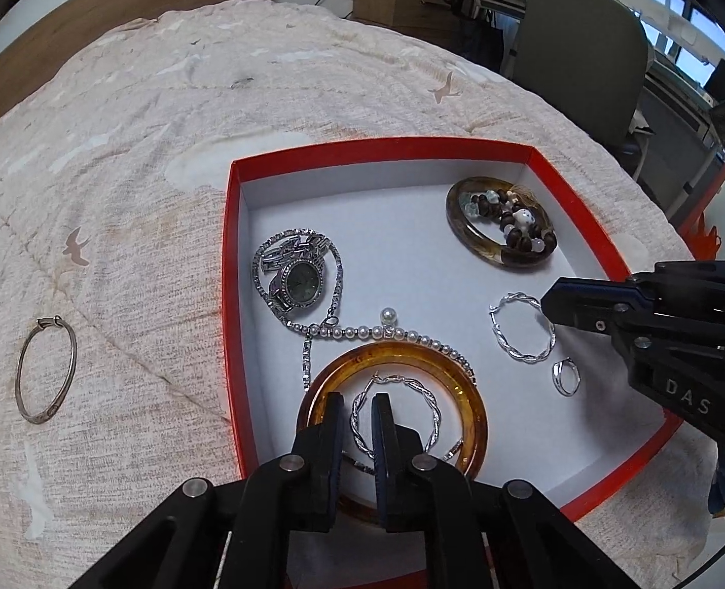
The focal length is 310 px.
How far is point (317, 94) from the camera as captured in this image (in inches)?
10.76

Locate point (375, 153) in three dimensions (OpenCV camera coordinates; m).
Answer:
(0.008, -0.085, 0.175)

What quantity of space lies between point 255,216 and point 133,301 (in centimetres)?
8.7

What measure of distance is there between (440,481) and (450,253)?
0.131 metres

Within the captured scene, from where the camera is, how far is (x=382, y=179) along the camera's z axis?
0.622 ft

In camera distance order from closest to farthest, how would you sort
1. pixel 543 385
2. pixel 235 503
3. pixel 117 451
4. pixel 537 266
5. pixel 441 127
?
pixel 235 503
pixel 117 451
pixel 543 385
pixel 537 266
pixel 441 127

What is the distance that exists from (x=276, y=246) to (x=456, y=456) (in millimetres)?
138

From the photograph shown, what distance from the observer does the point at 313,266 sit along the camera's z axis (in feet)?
0.478

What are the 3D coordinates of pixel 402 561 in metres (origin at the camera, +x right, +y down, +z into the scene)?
(0.017, 0.104, 0.089)

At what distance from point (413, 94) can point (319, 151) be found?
19.4 centimetres

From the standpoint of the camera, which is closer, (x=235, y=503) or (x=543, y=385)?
(x=235, y=503)

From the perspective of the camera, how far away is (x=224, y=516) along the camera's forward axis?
0.183 feet

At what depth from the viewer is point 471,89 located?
0.271 meters

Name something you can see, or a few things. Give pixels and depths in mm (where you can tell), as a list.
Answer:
- small ring [565,376]
- watch [301,280]: 143 mm
- pearl chain [379,331]
- office chair [582,43]
- twisted silver hoop earring [428,396]
- tray floor [522,330]: 149 mm

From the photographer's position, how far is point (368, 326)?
14.5 cm

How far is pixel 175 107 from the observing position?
0.278 metres

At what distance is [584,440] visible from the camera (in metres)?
0.118

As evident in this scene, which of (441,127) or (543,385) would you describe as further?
(441,127)
